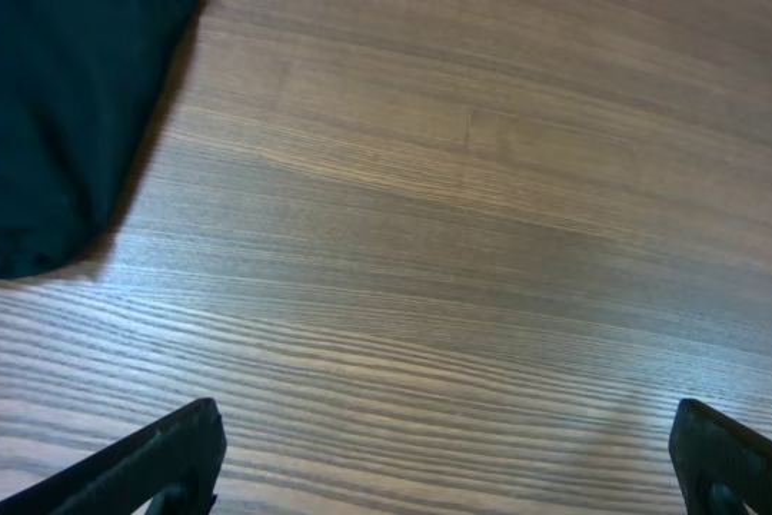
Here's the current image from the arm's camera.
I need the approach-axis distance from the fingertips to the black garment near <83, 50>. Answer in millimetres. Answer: about 289 millimetres
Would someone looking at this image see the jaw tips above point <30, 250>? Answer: no
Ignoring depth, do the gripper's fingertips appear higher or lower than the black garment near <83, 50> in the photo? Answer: lower
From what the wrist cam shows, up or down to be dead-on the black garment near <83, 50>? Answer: up
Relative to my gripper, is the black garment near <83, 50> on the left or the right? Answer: left
